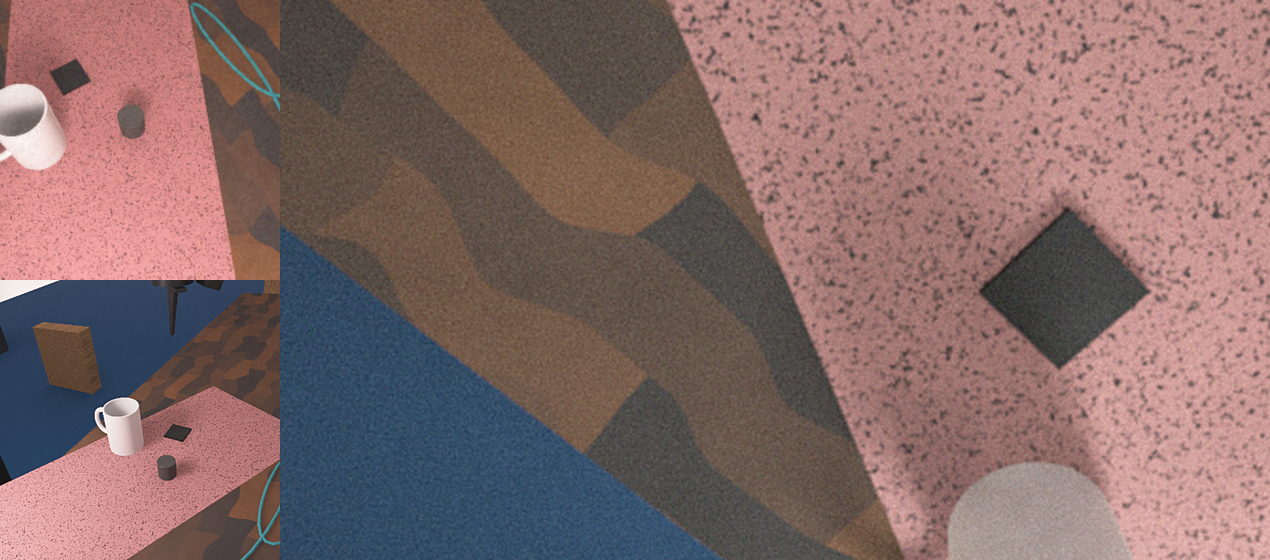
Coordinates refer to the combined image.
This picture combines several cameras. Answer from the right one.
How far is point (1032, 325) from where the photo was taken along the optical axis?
0.288 meters

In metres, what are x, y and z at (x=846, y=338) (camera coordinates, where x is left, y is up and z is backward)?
(-0.030, -0.024, -0.306)

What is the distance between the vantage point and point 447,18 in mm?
292

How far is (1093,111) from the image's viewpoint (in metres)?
0.265

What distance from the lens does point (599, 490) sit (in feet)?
4.106

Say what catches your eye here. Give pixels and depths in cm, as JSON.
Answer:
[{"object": "tile", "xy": [1064, 288], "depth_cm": 28.1}]

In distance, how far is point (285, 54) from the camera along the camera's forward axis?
0.306 meters

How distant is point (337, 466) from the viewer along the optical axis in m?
1.304

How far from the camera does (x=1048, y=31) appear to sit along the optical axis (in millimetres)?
260

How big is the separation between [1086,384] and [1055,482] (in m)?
0.042

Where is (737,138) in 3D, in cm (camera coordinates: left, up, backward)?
(1.2, 5.1, -28.9)

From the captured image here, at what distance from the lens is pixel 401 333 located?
121.0 cm
